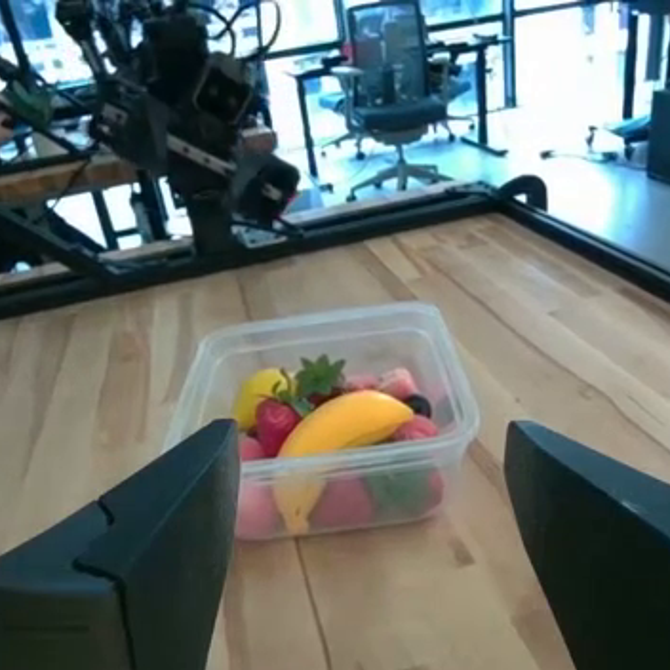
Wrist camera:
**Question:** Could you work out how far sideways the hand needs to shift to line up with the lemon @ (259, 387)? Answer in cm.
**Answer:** 6.0 centimeters left.

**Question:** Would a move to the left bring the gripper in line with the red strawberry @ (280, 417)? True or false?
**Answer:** True.

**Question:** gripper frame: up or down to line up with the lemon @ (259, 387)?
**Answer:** Down.

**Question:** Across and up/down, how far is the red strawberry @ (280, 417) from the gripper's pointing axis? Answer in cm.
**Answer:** 4.2 centimeters left, 12.3 centimeters down.

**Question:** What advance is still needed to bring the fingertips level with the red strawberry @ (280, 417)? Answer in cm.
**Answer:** Approximately 25.0 centimeters.

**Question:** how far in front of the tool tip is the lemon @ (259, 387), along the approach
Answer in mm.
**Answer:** Approximately 294 millimeters.

